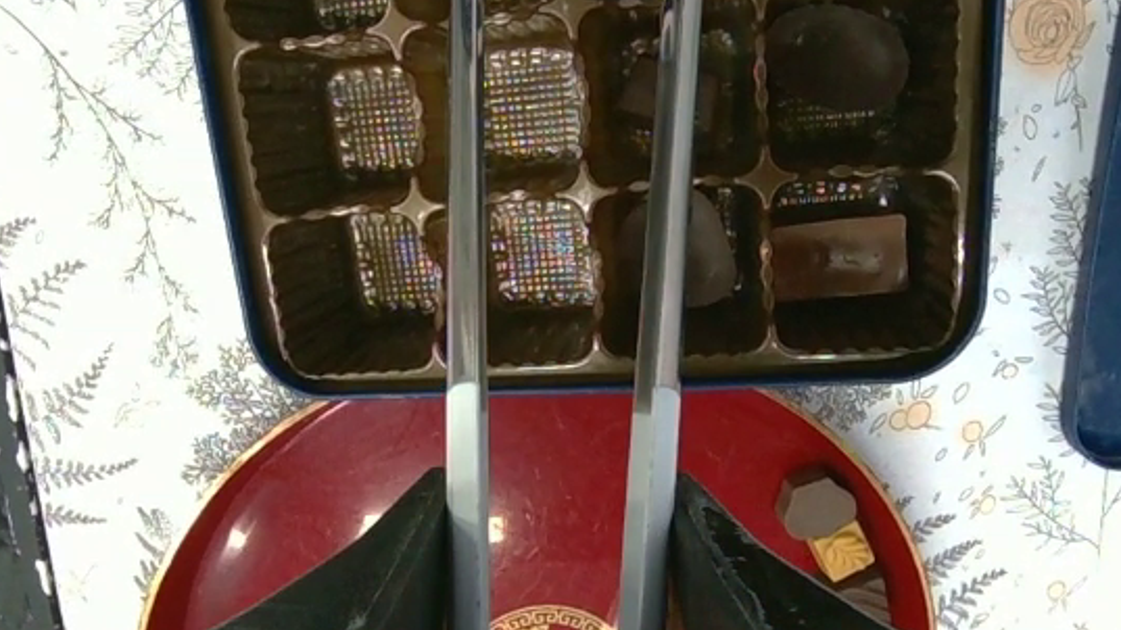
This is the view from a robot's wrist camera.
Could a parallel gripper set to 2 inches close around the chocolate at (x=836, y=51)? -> yes
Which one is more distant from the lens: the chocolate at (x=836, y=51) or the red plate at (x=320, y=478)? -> the red plate
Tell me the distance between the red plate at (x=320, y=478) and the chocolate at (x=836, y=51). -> 222 millimeters
